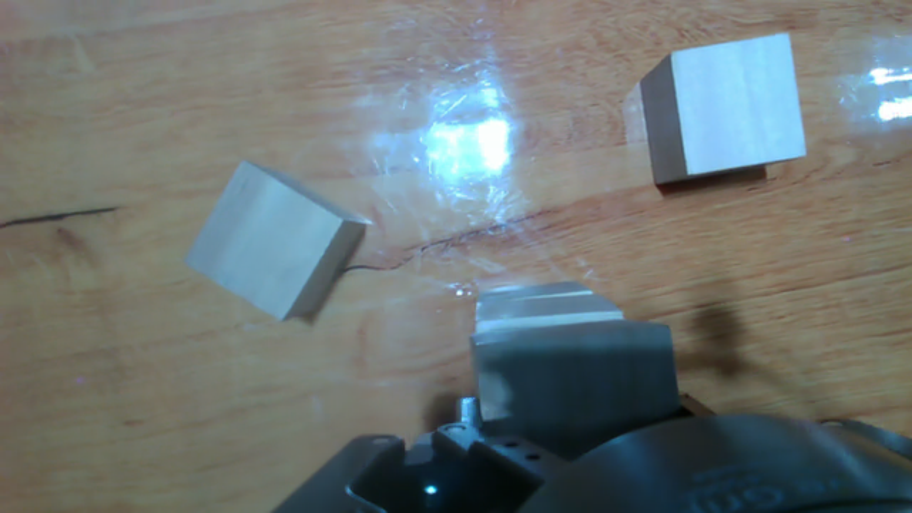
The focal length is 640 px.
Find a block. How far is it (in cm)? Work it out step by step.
Pixel: (277, 241)
Opposite edges: (242, 297), (307, 189)
Size in pixels = √((307 - 242)² + (297 - 189)²) = 126 px
Real size ≈ 6.3 cm
Depth = focal length × real size / size in pixels = 640 × 6.3 / 126 = 32.0 cm
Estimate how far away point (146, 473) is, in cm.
38.8
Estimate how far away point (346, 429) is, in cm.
38.4
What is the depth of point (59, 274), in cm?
38.4
